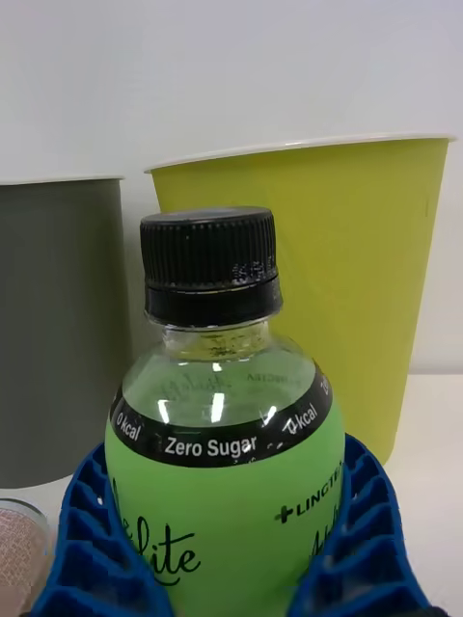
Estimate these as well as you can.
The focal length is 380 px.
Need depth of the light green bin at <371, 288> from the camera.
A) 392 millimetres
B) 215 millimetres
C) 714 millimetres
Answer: B
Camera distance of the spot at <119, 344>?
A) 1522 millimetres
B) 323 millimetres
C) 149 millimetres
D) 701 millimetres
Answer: B
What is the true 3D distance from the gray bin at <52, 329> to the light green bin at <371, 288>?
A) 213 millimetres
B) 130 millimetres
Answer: A
